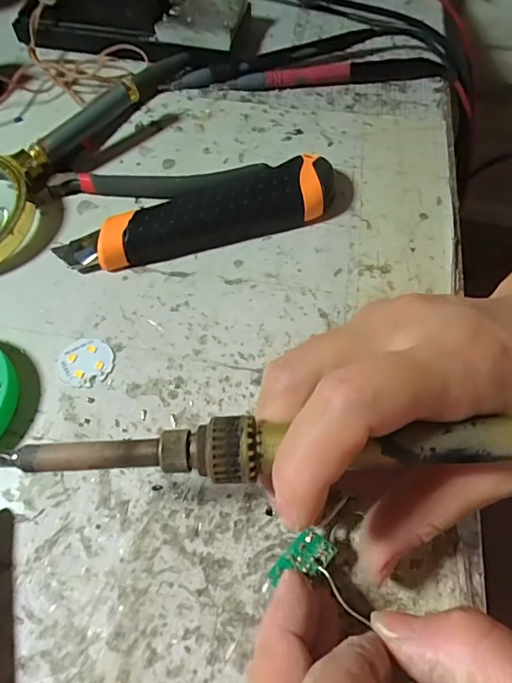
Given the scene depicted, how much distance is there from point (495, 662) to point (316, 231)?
7.77 inches

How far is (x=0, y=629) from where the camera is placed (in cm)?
15.8

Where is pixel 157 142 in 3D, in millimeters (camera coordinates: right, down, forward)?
(-61, -124, 282)

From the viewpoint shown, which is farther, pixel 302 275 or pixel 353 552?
pixel 302 275

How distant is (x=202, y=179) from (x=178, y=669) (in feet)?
0.730

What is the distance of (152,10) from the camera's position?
303mm

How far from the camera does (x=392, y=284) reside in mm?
231

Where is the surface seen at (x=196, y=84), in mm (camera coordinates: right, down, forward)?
(-40, -175, 309)

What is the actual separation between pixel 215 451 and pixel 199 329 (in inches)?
3.90

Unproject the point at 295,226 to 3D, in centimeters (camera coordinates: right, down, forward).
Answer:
(2.2, -6.3, 24.9)

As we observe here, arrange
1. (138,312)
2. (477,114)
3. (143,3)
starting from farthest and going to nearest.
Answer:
(477,114) > (143,3) > (138,312)

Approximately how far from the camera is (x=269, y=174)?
24.4cm

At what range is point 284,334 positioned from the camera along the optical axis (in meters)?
0.218

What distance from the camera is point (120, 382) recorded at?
20.5 centimetres

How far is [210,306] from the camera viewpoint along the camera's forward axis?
8.86 inches

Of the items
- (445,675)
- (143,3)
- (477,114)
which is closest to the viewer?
(445,675)

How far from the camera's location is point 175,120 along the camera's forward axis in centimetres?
29.3

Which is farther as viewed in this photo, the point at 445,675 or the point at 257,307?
the point at 257,307

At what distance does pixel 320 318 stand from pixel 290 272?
0.031m

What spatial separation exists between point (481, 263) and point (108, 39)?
0.599 metres

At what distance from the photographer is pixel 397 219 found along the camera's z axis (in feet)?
0.830

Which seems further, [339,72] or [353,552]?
[339,72]

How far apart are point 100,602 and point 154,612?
20mm
